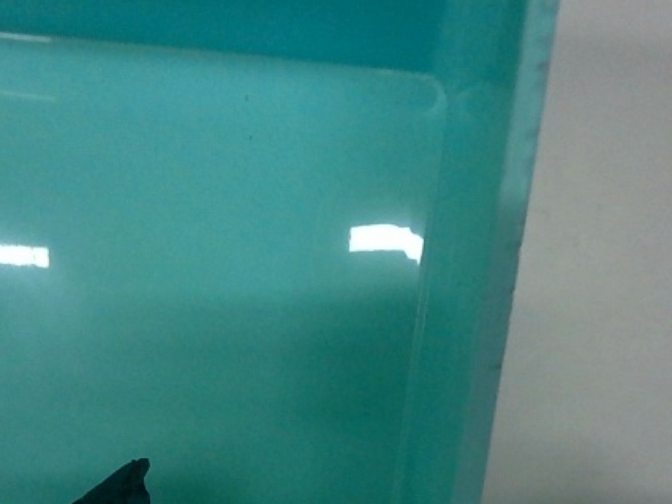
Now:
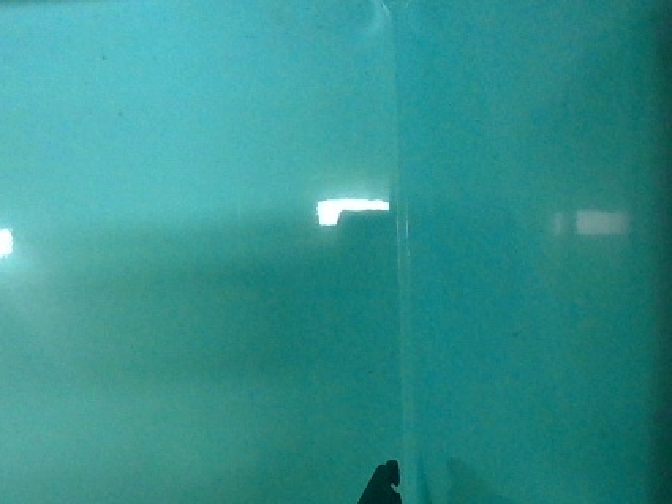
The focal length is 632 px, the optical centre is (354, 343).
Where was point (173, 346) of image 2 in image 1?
[106, 342]
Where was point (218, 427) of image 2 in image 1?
[134, 403]
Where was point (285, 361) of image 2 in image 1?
[184, 357]
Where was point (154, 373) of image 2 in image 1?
[91, 361]
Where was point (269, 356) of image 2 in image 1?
[174, 353]
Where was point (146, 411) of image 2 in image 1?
[84, 388]
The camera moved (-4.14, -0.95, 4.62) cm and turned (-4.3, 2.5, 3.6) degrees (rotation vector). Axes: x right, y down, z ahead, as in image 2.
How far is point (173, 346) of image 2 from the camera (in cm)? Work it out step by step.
In image 1: (106, 342)
Lens distortion: small
Corrected for the turn = (106, 342) rotated by (4.3, -2.5, -3.6) degrees = (72, 311)
Parallax in x = 72 - 173 = -101 px
Pixels from centre = 72 - 354 = -282 px
Depth = (focal length * move right - pixels from centre * move ahead) / parallax = (632 * (-4.14) - (-282) * 4.62) / (-101) = (-2616.48 - (-1302.84)) / (-101) = -1313.64 / (-101) = 13.0 cm
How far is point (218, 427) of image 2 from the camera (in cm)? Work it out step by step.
In image 1: (134, 403)
Lens distortion: small
Corrected for the turn = (134, 403) rotated by (4.3, -2.5, -3.6) degrees = (107, 371)
Parallax in x = 107 - 218 = -111 px
Pixels from centre = 107 - 354 = -247 px
Depth = (focal length * move right - pixels from centre * move ahead) / parallax = (632 * (-4.14) - (-247) * 4.62) / (-111) = (-2616.48 - (-1141.14)) / (-111) = -1475.34 / (-111) = 13.3 cm
